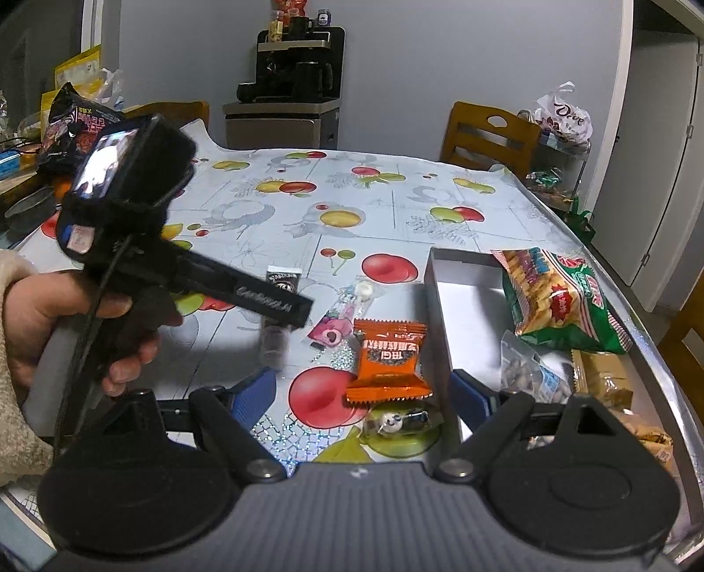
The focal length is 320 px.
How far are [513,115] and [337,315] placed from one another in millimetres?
1304

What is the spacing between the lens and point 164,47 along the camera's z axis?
117.6 centimetres

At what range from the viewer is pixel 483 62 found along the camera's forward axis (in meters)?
1.114

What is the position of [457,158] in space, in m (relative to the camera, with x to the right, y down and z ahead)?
(0.456, -0.626, 1.376)

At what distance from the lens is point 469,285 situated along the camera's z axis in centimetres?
32.6

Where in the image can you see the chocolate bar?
[282,282]

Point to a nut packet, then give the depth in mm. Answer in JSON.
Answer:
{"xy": [533, 374], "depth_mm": 193}

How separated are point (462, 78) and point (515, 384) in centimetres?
147.2

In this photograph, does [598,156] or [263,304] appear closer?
[263,304]

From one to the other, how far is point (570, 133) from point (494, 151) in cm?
36.3

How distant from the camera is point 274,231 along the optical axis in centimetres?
40.0

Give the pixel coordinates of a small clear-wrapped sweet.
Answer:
(403, 423)

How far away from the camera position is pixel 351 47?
1.174 m

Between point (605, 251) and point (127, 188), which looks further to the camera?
point (605, 251)

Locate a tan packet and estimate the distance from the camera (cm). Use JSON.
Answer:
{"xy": [607, 379], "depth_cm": 20.1}

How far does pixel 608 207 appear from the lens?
6.964 ft

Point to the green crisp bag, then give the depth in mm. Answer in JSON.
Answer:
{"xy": [559, 299], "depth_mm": 223}

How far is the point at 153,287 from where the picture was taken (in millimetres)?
153

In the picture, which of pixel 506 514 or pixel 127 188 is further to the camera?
pixel 127 188

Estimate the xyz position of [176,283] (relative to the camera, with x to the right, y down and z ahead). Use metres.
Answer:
(-0.095, -0.006, 0.152)

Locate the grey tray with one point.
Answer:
(445, 308)

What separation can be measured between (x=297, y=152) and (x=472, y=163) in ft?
3.153

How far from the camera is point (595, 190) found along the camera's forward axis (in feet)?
4.418
